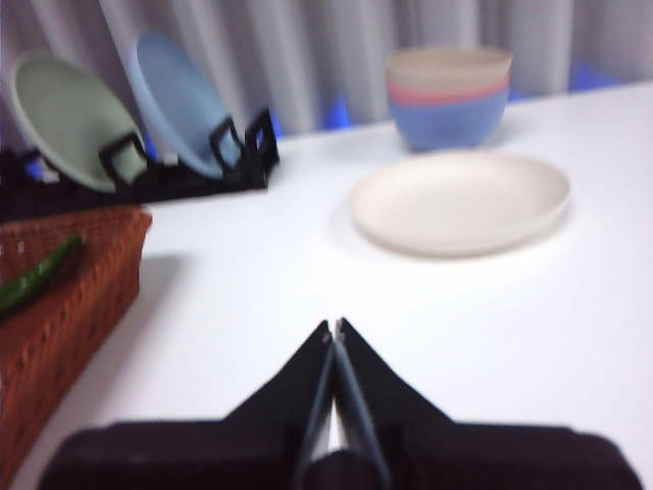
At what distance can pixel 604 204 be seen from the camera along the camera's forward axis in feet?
1.373

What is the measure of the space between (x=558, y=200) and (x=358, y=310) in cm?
19.7

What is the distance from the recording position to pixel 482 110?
1.739ft

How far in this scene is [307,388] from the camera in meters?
0.090

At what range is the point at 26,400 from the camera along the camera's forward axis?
0.830ft

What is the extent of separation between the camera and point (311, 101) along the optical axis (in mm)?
766

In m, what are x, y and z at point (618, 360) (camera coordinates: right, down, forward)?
(0.161, 0.067, 0.262)

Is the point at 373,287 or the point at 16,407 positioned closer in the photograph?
the point at 16,407

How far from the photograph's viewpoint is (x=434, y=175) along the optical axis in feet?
1.673

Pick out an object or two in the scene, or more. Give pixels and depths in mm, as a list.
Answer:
- white plate (459, 199): 464 mm
- stacked bowls (448, 97): 515 mm
- green plate (62, 120): 592 mm
- cucumber (39, 273): 390 mm

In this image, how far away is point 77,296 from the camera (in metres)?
0.290

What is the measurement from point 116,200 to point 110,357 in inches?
12.78

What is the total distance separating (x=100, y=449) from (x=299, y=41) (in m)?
0.744

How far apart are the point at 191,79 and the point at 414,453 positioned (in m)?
0.675

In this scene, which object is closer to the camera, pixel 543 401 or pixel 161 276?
pixel 543 401

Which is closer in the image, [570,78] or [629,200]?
[629,200]

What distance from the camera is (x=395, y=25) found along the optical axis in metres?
0.722

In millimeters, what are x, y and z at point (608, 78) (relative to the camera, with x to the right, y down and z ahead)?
(440, -266, 742)
